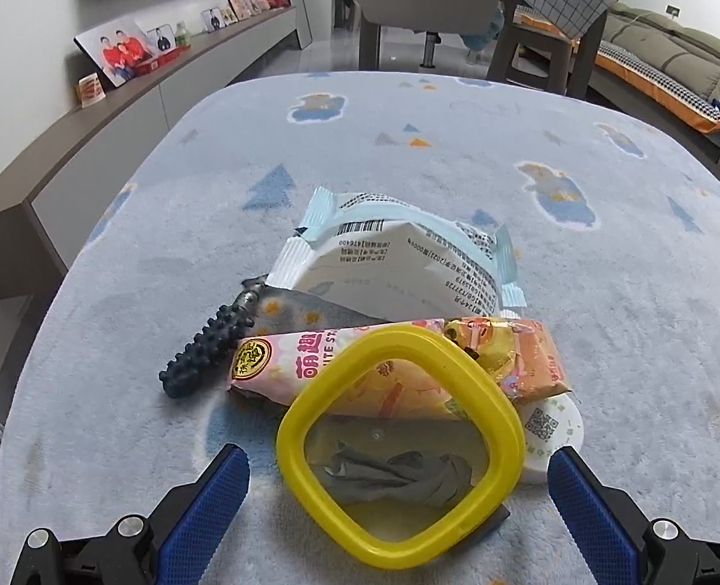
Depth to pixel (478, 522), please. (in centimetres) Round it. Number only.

9

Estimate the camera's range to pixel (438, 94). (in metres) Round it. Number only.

0.38

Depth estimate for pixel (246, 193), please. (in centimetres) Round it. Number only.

24

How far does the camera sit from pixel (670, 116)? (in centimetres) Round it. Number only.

117

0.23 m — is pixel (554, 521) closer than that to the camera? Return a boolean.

True

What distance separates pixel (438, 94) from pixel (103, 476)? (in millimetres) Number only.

441

